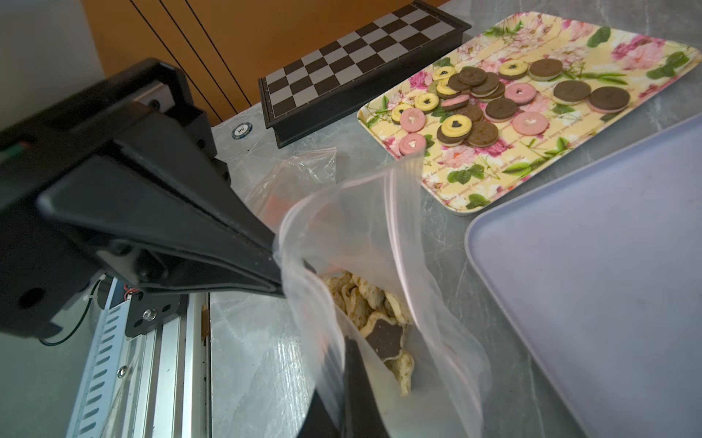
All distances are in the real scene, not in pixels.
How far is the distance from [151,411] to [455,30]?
541 millimetres

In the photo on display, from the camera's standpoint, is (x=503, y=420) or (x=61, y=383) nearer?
(x=503, y=420)

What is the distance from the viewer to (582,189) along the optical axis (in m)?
0.21

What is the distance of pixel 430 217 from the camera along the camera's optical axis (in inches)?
9.66

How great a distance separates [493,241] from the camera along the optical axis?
0.699 ft

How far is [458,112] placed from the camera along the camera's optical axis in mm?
290

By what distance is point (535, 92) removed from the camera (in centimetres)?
27.4

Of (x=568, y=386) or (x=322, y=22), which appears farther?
(x=322, y=22)

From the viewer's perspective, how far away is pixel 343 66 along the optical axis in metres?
0.38

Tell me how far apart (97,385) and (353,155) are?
0.36 meters

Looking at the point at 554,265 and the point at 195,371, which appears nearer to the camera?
the point at 554,265

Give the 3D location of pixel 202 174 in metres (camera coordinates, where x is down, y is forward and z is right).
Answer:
(-0.013, 0.087, -0.050)

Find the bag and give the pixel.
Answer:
(360,235)

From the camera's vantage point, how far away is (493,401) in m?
0.16

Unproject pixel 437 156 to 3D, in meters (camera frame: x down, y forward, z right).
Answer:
(-0.061, 0.278, 0.107)

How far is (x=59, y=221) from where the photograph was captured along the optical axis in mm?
67

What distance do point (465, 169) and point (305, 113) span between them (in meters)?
0.23

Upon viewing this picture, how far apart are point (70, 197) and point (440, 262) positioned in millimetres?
226

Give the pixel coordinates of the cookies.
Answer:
[380, 319]
